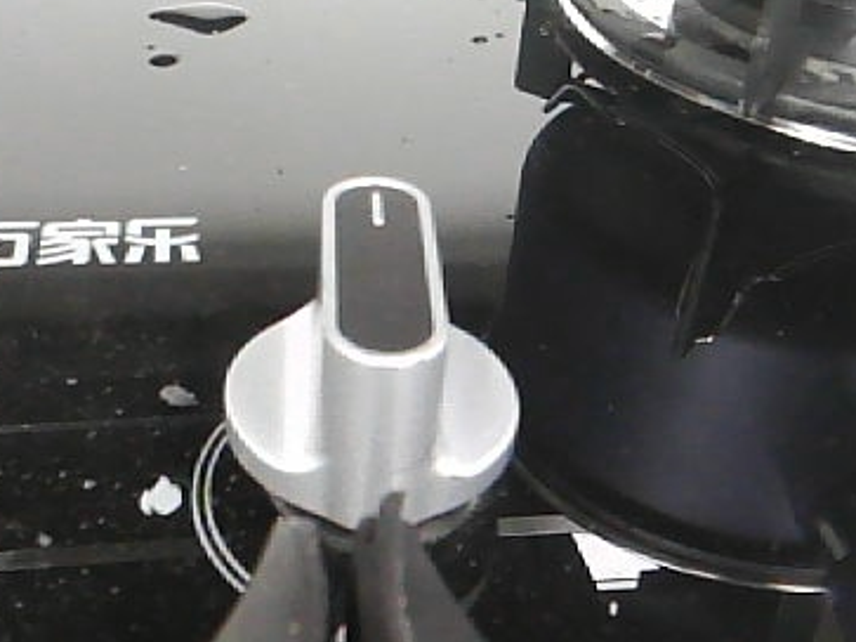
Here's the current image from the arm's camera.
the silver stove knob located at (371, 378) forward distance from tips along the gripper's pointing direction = 2.9 centimetres
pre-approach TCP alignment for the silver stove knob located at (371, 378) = 0.4 centimetres to the right, 1.1 centimetres up
